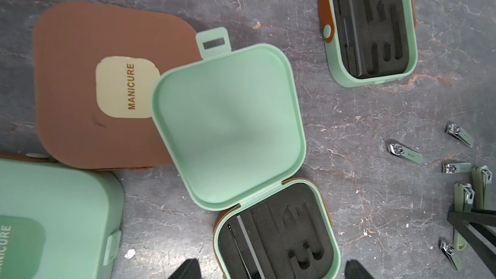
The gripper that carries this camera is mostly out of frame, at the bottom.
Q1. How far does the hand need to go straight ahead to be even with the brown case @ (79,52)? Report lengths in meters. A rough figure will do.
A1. 0.09 m.

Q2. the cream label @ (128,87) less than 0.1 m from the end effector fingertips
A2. No.

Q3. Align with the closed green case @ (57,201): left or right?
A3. The closed green case @ (57,201)? left.

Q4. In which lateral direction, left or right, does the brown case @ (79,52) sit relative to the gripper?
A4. Left.

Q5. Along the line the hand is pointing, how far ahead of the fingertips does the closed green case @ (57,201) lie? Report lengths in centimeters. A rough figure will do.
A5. Around 4 cm to go.

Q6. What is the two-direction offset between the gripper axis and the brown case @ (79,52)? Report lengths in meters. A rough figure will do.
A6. The gripper should go 0.13 m left and 0.09 m up.

